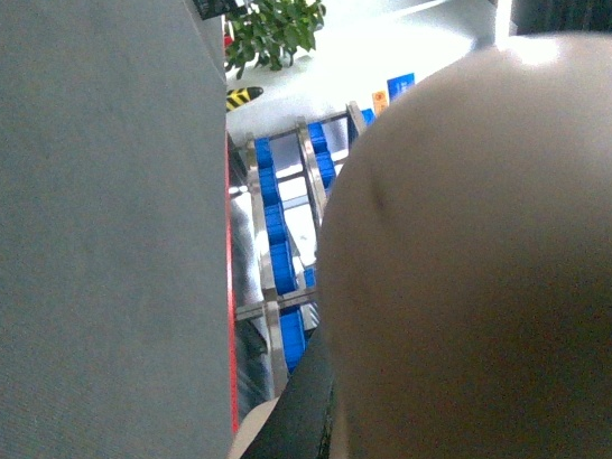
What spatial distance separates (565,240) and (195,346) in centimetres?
60.0

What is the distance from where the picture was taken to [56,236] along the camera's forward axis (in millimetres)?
388

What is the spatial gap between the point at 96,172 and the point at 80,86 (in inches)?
4.06

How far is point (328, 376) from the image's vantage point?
8.4 centimetres

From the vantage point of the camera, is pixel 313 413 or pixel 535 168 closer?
pixel 535 168

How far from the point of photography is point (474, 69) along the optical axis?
60 millimetres

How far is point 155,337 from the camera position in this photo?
0.50m

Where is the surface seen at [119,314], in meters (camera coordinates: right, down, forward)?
(-0.178, 0.081, 0.445)

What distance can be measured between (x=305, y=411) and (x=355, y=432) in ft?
0.05

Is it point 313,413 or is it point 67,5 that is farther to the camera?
point 67,5

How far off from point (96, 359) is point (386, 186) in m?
0.40

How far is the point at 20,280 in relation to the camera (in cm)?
33.4

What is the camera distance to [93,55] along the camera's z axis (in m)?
0.56

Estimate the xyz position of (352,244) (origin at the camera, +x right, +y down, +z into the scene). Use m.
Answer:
(0.007, 0.002, 0.063)

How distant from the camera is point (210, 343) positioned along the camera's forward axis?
0.65m

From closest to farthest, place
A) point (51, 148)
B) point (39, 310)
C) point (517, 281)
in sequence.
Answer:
point (517, 281) → point (39, 310) → point (51, 148)

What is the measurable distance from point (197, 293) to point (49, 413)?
0.34 m

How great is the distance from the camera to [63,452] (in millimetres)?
324

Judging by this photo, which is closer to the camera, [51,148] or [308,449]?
[308,449]

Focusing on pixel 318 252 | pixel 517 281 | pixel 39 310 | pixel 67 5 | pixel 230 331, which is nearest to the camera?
pixel 517 281

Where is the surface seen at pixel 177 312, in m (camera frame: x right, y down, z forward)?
(-0.160, 0.105, 0.578)

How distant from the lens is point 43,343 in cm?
33.7

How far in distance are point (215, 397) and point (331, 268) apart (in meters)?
0.60
